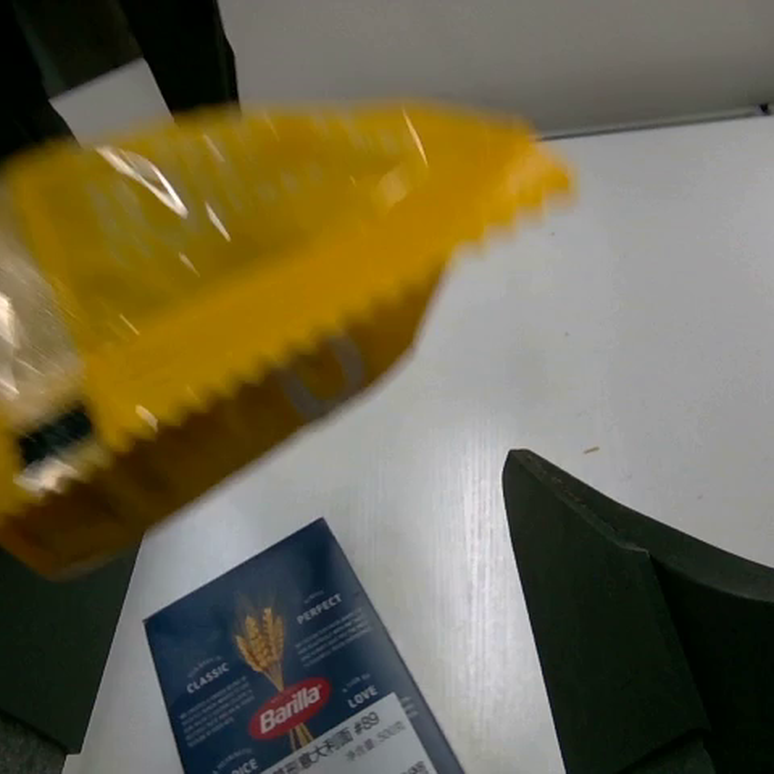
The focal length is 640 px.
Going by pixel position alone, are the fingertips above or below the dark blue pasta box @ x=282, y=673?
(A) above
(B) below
A
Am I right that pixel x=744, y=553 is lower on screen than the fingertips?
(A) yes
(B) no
A
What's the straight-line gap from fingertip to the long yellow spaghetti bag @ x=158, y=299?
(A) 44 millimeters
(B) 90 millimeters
B
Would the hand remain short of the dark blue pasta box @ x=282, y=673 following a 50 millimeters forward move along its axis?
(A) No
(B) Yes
A
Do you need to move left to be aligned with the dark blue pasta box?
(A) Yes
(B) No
A
